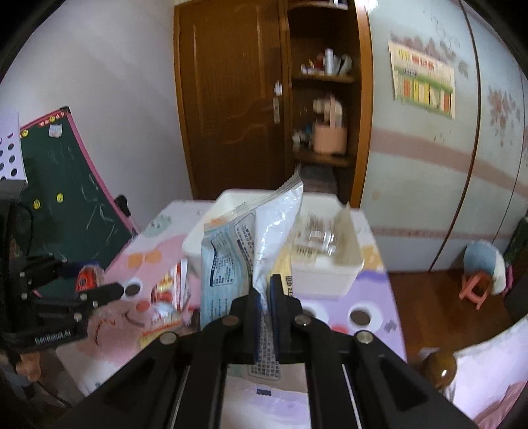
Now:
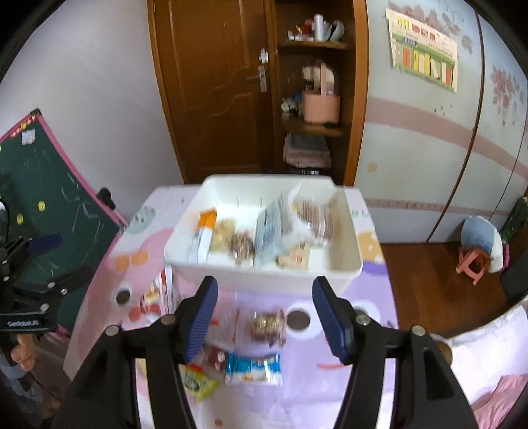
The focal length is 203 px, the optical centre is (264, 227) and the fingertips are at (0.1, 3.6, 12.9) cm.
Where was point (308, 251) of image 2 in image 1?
[315, 258]
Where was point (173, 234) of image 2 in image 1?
[188, 237]
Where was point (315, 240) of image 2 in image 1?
[321, 247]
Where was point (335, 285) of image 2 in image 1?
[338, 281]
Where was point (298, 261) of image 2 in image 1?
[304, 265]
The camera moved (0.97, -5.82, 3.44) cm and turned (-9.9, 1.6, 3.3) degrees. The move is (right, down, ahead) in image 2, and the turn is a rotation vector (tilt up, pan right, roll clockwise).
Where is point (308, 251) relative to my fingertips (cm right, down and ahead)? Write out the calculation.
Match in image 1: (315, 258)
Lens distortion: small
Corrected for the turn = (315, 258) rotated by (9.9, -1.6, -3.3) degrees = (309, 220)
Parallax in y = 220 - 251 = -31 px
Pixels from centre = 220 - 227 = -7 px
Depth = (focal length * move down - pixels from centre * move ahead) / parallax = (203 * (-5.82) - (-7) * 3.44) / (-31) = (-1181.46 - (-24.08)) / (-31) = -1157.38 / (-31) = 37.3 cm
Right of the camera ~ 8.3 cm
Down from the camera ~ 4.5 cm
From the fingertips = (right, down, depth) - fingertips = (8.3, 4.5, 37.3) - (0.1, 3.6, 12.9) = (8.2, 0.9, 24.4) cm
Between the fingers? no
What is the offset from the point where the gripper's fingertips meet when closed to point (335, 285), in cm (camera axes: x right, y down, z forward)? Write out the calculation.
Match in image 1: (338, 281)
Lens distortion: small
Corrected for the turn = (338, 281) rotated by (9.9, -1.6, -3.3) degrees = (332, 240)
Parallax in y = 240 - 285 = -45 px
Pixels from centre = 240 - 227 = 13 px
Depth = (focal length * move down - pixels from centre * move ahead) / parallax = (203 * (-5.82) - 13 * 3.44) / (-45) = (-1181.46 - 44.72) / (-45) = -1226.18 / (-45) = 27.2 cm
Right of the camera ~ 10.2 cm
Down from the camera ~ 8.4 cm
From the fingertips = (right, down, depth) - fingertips = (10.2, 8.4, 27.2) - (0.1, 3.6, 12.9) = (10.1, 4.8, 14.3) cm
Between the fingers? no
